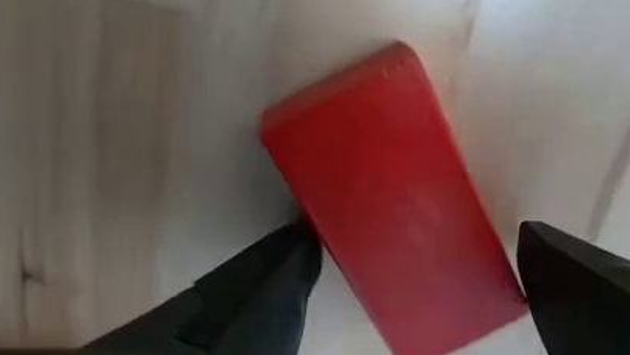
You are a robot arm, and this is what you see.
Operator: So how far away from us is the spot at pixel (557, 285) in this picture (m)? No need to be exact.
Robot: 0.09 m.
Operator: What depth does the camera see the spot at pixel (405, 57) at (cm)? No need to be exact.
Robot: 8 cm.
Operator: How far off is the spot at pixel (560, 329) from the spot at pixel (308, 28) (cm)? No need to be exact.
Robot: 7 cm.
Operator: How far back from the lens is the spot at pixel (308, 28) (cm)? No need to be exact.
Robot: 9 cm.
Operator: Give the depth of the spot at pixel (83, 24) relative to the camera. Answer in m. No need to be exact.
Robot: 0.09 m.
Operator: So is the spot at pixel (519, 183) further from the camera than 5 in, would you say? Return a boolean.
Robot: False
